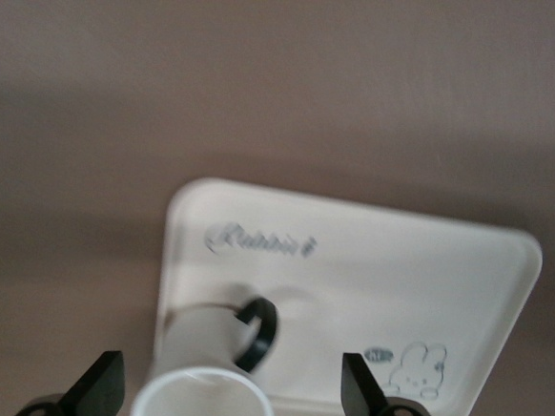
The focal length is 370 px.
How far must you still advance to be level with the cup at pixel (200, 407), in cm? 13.4 cm
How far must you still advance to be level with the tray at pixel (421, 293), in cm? 15.1 cm
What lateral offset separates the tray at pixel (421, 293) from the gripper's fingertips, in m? 0.151 m to the right
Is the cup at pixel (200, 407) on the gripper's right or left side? Left
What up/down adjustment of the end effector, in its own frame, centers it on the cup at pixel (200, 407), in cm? 9.5 cm down
